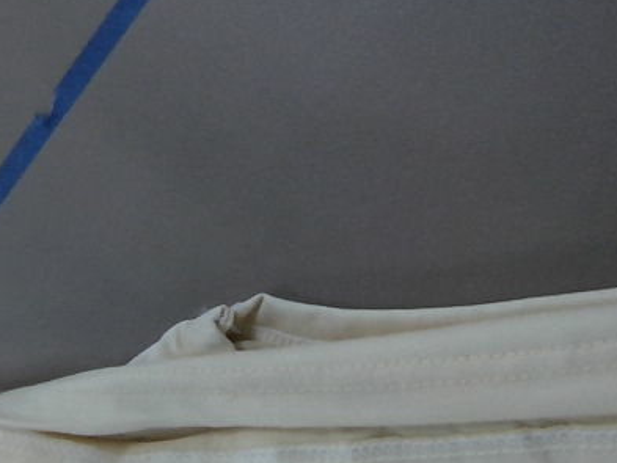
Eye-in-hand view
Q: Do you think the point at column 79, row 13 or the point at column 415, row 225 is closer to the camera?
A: point at column 415, row 225
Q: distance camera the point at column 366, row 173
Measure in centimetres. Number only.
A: 23.2
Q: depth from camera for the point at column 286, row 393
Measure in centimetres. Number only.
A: 22.6
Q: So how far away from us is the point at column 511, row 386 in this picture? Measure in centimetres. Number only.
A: 19.8
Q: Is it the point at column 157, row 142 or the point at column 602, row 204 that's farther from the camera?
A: point at column 157, row 142
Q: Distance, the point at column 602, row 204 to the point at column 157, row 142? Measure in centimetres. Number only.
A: 14.9
